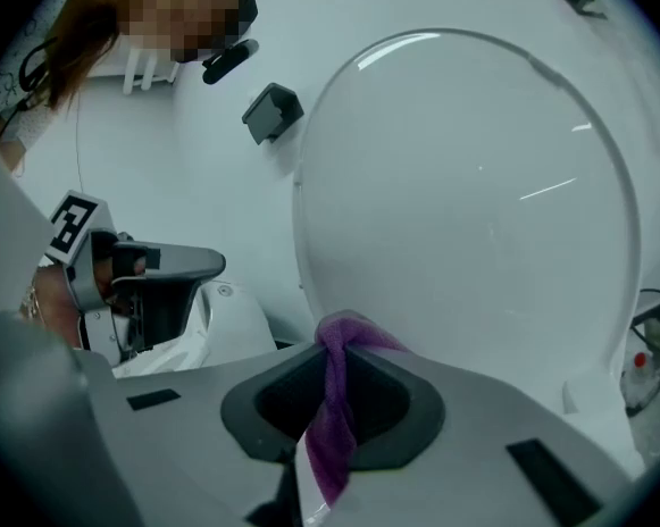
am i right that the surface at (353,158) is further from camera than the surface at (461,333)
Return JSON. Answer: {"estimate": true}
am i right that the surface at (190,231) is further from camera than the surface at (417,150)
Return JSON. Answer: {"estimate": true}
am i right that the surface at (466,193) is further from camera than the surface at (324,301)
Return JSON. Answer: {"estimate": false}
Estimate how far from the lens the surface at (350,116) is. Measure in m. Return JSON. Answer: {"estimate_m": 0.152}
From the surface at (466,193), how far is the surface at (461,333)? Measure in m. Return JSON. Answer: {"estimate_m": 0.122}
